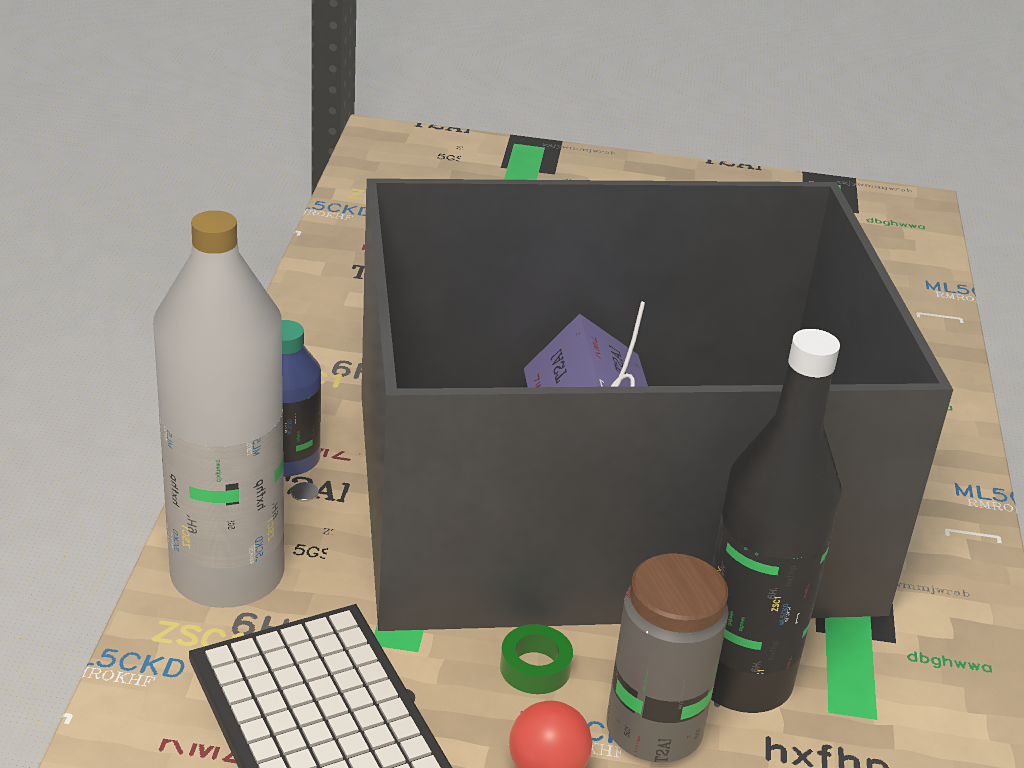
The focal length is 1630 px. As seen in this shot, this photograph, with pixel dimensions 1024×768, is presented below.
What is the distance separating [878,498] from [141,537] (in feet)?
5.463

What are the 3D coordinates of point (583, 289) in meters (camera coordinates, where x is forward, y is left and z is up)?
(1.419, -0.062, 0.082)

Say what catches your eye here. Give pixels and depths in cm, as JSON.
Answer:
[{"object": "ball", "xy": [550, 737], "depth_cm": 108.5}]

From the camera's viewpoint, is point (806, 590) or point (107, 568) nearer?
point (806, 590)

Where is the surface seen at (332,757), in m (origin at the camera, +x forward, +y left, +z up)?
(1.102, 0.121, -0.252)

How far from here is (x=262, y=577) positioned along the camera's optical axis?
4.048 ft

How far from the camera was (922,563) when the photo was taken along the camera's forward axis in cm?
133.5

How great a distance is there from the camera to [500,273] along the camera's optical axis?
1.399 meters

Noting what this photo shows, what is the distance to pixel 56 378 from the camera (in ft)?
9.668

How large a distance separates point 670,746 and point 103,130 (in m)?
2.917

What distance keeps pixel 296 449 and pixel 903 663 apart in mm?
514

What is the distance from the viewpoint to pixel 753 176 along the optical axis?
1.859 m

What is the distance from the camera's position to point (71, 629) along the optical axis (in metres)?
2.443

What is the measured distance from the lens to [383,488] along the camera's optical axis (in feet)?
3.758

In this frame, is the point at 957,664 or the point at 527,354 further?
the point at 527,354

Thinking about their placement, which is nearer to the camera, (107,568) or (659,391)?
(659,391)

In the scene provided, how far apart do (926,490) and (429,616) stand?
46.9 cm

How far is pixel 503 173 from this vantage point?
182.2 cm
